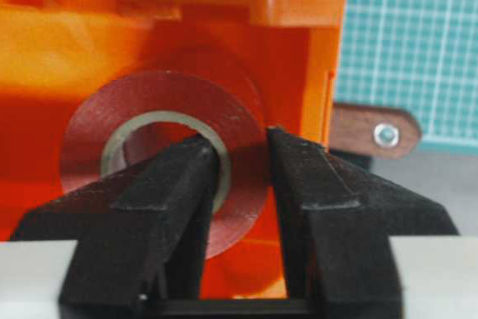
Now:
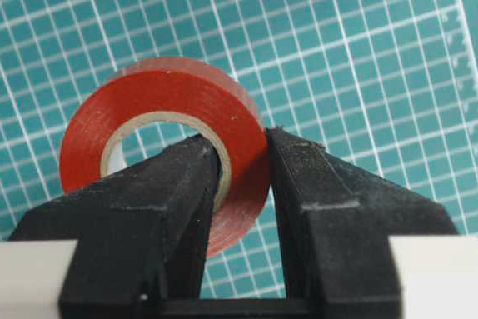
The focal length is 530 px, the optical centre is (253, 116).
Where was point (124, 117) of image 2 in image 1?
moved
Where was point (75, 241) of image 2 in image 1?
on the gripper
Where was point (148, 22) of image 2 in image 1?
out of view
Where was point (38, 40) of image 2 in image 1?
out of view
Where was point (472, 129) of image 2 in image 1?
out of view
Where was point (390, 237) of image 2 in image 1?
on the gripper
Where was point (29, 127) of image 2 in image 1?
out of view
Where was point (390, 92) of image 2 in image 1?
out of view
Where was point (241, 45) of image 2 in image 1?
out of view
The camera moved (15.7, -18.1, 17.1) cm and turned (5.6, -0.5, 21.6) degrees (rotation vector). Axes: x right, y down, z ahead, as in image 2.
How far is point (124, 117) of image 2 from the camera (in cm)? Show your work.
Same point in image 1: it moved, so can't triangulate
Estimated depth ≈ 13.7 cm
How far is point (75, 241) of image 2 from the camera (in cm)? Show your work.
Same point in image 1: it moves with the camera, so can't triangulate
Estimated depth ≈ 8.5 cm
